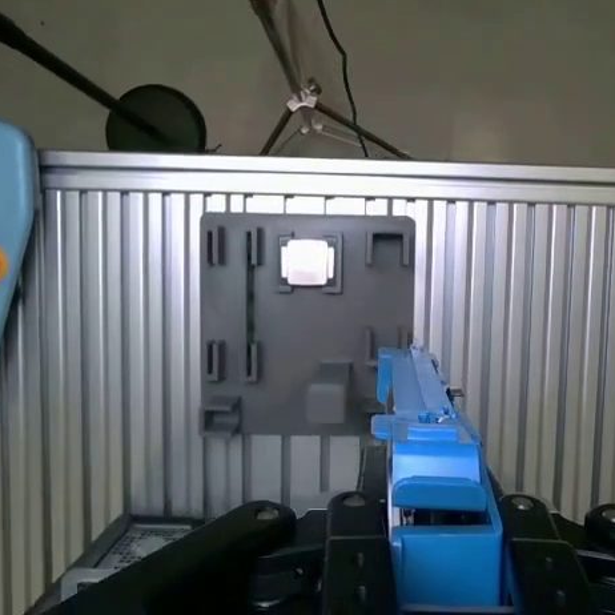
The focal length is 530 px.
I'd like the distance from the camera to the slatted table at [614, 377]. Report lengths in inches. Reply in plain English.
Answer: The slatted table sits 20.8 inches from the camera.
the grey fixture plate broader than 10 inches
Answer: No.
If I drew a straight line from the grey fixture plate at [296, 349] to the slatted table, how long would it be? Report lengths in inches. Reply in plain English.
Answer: The real-world distance between the grey fixture plate and the slatted table is approximately 12.5 inches.
